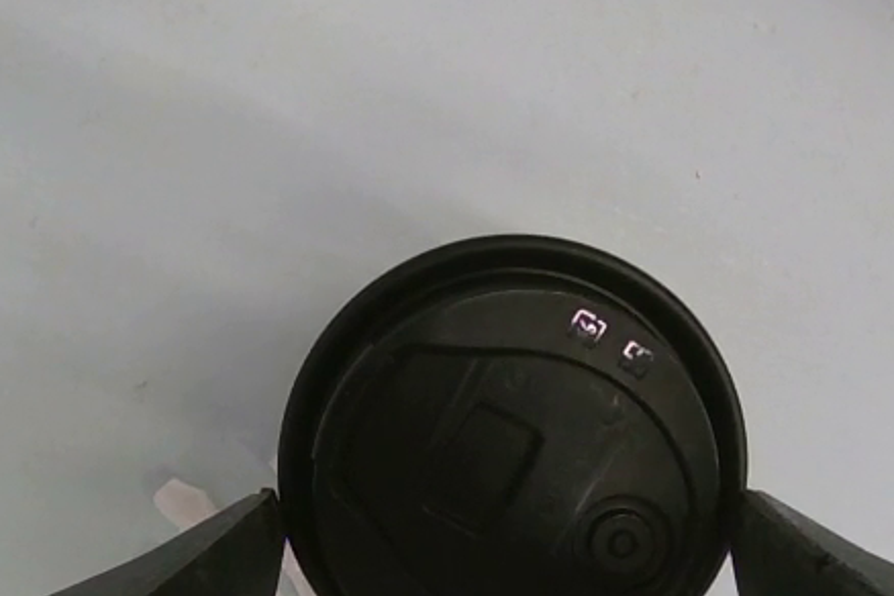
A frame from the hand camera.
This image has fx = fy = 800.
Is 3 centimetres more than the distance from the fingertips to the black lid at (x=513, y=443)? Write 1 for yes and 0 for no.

1

